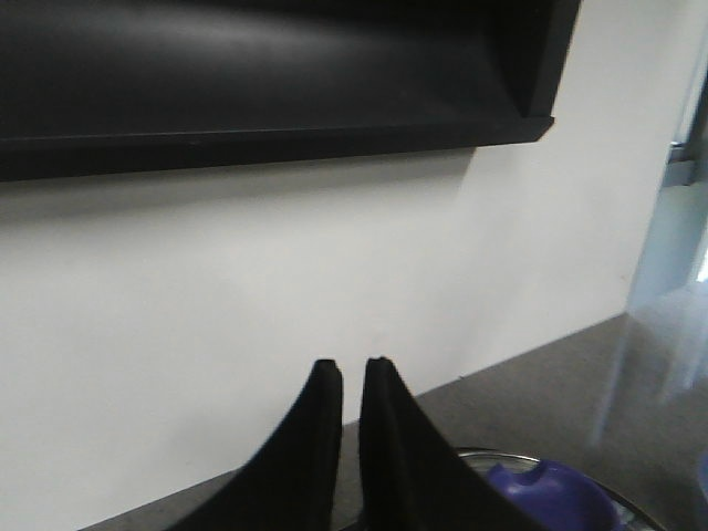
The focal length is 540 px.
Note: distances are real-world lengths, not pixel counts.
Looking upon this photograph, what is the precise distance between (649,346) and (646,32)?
406 millimetres

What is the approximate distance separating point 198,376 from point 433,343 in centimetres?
26.5

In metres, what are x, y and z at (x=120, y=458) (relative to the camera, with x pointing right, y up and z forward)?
(-0.183, -0.168, 0.430)

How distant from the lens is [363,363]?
0.55m

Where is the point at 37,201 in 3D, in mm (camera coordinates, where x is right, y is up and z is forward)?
(-187, 25, 324)

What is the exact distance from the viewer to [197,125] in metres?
0.30

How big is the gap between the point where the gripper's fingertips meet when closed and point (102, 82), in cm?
23.1

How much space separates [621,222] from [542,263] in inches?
6.07

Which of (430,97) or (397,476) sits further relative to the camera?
(430,97)

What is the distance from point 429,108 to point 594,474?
389 millimetres

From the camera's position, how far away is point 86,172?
27.7 centimetres

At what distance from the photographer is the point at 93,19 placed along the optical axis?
10.84 inches

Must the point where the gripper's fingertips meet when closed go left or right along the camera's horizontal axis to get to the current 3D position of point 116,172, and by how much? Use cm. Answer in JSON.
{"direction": "left", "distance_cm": 12.3}

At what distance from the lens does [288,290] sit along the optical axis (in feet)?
1.50

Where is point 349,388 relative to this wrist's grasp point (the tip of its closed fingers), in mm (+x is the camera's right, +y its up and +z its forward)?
(-5, -113, 434)

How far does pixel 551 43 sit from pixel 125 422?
439mm

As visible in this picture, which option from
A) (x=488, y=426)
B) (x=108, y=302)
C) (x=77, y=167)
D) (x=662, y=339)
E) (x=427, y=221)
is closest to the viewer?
(x=77, y=167)

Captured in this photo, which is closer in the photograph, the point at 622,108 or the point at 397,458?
the point at 397,458

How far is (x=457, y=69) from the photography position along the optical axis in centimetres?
42.1

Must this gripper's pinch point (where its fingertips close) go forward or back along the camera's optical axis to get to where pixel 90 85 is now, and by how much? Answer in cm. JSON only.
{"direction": "forward", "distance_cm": 15.5}

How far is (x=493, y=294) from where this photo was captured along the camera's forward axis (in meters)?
0.63

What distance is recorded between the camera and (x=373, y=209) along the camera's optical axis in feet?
1.58

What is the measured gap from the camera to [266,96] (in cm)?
32.6

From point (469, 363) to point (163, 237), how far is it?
414 millimetres

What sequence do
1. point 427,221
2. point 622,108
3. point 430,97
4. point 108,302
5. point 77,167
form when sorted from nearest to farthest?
point 77,167 < point 108,302 < point 430,97 < point 427,221 < point 622,108

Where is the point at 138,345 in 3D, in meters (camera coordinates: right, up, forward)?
(-0.157, -0.074, 0.400)
